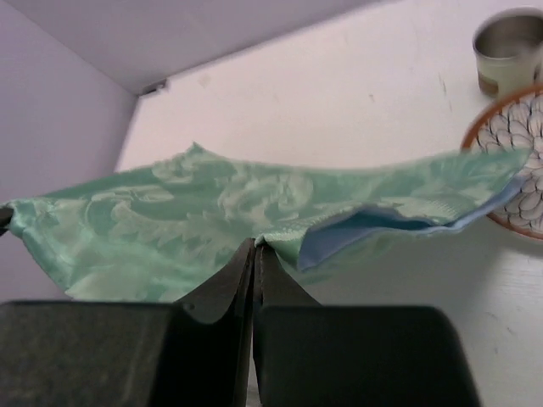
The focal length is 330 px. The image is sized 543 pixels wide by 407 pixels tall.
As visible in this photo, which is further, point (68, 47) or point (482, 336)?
point (68, 47)

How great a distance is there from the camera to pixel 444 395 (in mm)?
29

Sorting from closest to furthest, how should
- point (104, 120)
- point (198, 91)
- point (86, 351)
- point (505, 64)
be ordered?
1. point (86, 351)
2. point (505, 64)
3. point (198, 91)
4. point (104, 120)

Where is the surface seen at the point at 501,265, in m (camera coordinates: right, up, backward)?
(0.266, -0.066, -0.380)

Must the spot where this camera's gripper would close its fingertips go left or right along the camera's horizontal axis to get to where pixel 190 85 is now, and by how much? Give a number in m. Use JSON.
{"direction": "left", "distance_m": 0.208}

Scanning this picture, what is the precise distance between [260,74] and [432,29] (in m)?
0.349

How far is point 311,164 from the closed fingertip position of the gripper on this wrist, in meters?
0.437

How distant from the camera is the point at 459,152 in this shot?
17.14 inches

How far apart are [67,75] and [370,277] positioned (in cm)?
92.4

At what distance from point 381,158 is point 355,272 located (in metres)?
0.179

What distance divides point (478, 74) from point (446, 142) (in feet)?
0.317

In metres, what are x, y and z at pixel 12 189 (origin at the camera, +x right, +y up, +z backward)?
(-0.602, 0.045, -0.762)

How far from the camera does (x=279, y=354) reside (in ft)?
0.102

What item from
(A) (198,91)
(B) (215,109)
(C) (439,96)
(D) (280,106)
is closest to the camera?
(C) (439,96)

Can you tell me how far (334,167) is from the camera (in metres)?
0.545

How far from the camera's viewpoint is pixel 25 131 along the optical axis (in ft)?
2.598

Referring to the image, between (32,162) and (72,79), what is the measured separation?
0.850 feet

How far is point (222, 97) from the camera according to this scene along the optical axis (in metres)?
0.777

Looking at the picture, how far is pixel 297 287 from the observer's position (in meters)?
0.090

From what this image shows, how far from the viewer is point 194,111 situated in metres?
0.817

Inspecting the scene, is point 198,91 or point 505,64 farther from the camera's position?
point 198,91

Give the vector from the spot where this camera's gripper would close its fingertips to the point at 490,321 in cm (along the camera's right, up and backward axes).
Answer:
(25.2, -11.0, -21.8)

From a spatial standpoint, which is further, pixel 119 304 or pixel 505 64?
pixel 505 64

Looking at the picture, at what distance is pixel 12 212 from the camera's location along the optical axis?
1.133ft

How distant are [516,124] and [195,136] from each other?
61.1cm

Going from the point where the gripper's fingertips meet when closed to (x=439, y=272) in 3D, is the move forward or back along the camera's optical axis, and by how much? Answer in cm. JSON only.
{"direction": "forward", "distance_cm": 26.3}

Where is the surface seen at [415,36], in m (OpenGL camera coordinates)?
(0.242, 0.292, -0.555)
